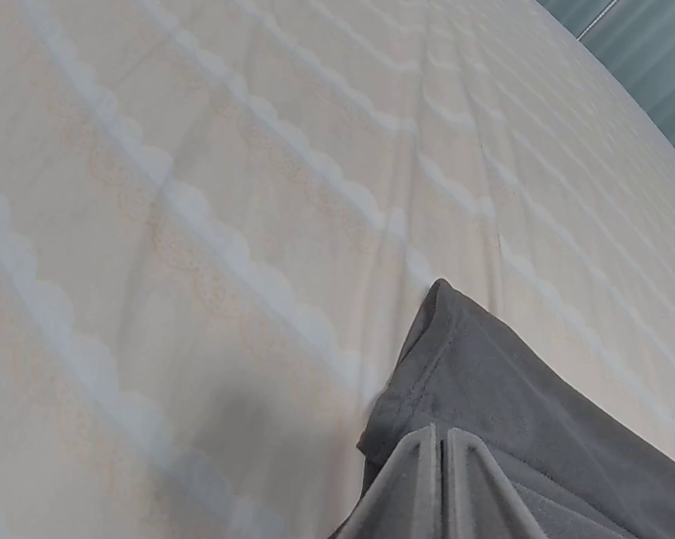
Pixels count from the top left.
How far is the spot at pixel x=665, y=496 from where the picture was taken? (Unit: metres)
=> 0.162 m
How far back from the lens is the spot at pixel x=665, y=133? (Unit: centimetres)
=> 92.6 cm
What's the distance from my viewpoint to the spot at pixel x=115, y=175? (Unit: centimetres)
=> 16.4 cm
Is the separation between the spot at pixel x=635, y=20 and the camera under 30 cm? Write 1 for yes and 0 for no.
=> 0
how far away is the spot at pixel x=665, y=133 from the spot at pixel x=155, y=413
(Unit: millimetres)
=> 1637 mm
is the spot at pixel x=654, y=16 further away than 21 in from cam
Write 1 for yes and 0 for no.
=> 1
